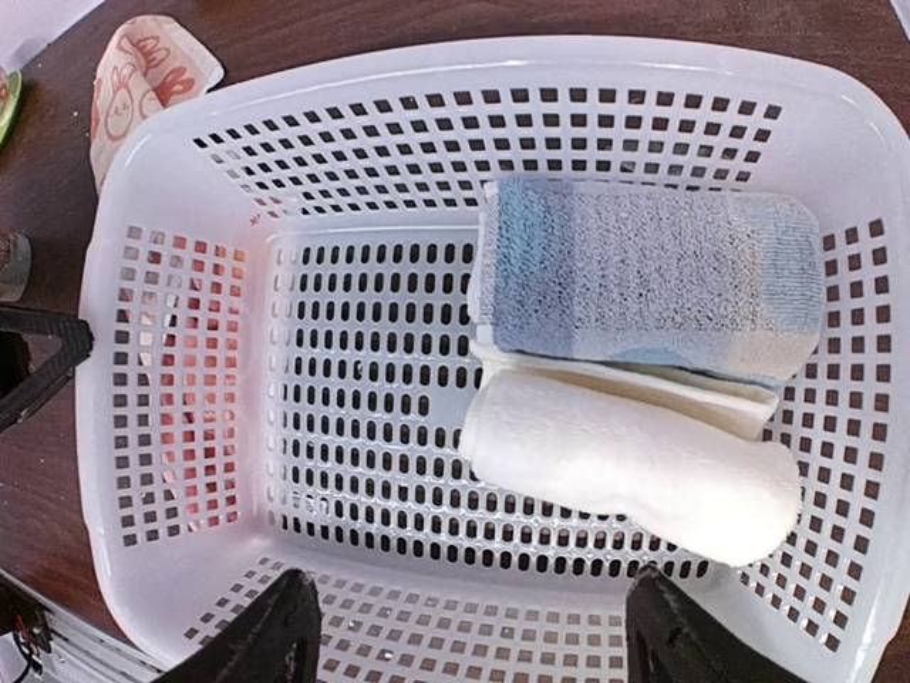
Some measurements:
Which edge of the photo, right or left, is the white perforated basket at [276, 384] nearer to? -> left
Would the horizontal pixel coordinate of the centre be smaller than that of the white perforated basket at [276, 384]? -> no
